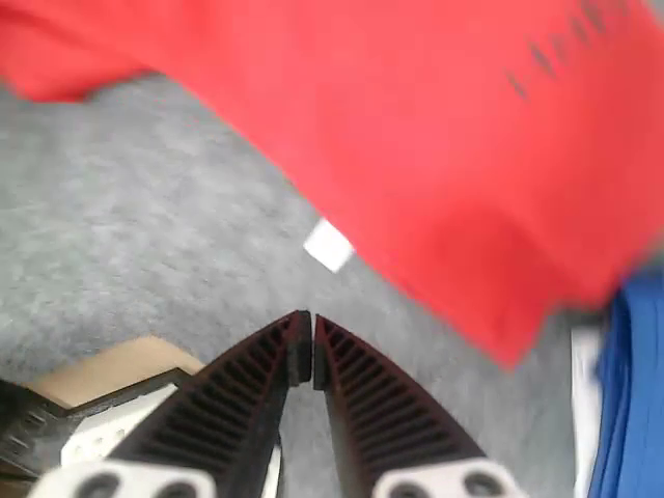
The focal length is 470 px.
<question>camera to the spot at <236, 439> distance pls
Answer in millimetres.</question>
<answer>85 mm</answer>
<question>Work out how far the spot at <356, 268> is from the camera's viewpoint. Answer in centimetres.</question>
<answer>20.8 cm</answer>
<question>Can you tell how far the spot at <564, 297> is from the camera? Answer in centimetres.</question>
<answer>21.1 cm</answer>
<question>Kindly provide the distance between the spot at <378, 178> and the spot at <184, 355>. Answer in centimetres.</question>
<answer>12.0 cm</answer>
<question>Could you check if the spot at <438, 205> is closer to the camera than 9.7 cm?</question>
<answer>No</answer>
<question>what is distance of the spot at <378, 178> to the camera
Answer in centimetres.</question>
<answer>19.5 cm</answer>
